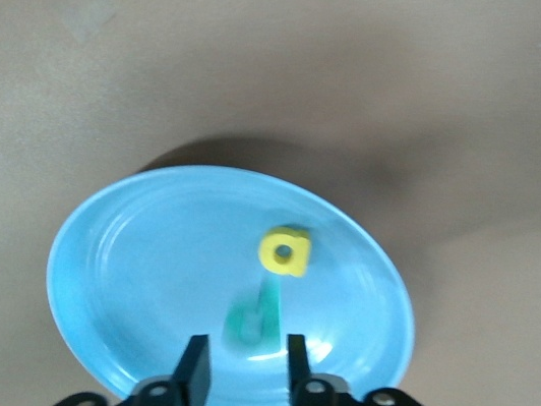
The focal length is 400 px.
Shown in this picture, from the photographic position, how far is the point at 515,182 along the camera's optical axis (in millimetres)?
178

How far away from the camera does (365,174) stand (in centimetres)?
18.6

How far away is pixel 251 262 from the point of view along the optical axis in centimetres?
21.2

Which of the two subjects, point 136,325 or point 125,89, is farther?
point 136,325

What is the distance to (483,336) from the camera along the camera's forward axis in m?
0.222

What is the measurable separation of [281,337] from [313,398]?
0.126 m

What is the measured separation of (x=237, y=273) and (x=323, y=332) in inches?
2.43

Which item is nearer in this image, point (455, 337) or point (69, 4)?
point (69, 4)

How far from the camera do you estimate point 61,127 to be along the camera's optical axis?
195mm

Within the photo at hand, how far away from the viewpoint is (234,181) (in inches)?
7.09

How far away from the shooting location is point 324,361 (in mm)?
236

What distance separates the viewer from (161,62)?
0.571ft

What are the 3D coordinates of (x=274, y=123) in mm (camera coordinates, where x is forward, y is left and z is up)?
(180, -2, 36)

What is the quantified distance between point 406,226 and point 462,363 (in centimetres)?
10.5

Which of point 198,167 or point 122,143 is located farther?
point 122,143

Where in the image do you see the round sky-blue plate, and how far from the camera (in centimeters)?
[127, 266], 22.2 centimeters

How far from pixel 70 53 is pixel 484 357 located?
274 mm

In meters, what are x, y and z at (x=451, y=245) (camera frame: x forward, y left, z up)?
(0.198, -0.091, -0.022)
